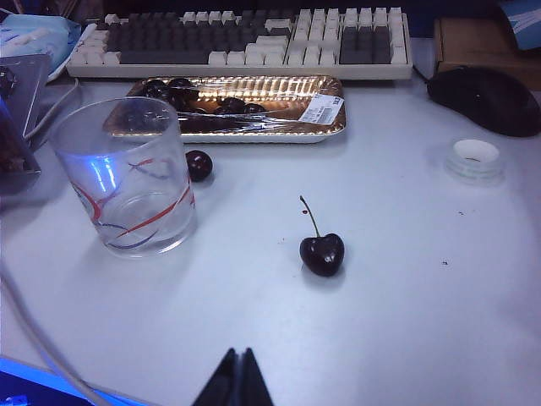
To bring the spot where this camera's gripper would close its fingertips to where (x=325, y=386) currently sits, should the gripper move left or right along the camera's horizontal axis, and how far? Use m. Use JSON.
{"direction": "right", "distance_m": 0.035}

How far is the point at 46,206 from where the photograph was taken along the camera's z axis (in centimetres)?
32.8

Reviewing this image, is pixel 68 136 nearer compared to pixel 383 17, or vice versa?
pixel 68 136

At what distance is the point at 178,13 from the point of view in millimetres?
574

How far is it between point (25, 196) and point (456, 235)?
1.173 feet

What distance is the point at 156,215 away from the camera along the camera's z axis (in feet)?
0.854

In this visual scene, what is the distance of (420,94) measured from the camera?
0.445 m

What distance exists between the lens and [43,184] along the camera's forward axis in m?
0.353

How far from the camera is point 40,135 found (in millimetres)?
422

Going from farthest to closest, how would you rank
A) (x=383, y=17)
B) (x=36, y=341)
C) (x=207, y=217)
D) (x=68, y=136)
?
(x=383, y=17), (x=207, y=217), (x=68, y=136), (x=36, y=341)

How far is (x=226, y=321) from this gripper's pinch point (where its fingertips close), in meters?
0.145

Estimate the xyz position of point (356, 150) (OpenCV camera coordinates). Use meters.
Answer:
(0.077, -0.048, 0.366)

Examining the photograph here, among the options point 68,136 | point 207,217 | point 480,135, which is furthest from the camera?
point 480,135

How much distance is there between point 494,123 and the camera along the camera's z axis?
37.0 centimetres

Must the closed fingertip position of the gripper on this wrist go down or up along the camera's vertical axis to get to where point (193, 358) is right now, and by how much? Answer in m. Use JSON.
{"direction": "down", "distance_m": 0.051}

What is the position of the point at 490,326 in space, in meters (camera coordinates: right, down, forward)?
(0.124, 0.071, 0.222)

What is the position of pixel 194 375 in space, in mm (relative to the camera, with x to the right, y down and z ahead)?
(-44, 95, 211)

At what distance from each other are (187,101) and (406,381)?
1.150 ft

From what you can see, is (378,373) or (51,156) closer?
(378,373)

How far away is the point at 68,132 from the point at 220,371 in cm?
23.0

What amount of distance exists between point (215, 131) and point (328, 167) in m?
0.113

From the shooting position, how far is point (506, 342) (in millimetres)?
213

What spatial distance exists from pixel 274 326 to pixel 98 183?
13.8 centimetres

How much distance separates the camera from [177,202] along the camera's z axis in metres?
0.268

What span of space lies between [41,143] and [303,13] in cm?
36.6

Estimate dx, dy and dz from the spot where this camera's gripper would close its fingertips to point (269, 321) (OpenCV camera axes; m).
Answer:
(0.005, 0.035, 0.137)

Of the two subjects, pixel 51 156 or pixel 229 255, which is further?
pixel 51 156
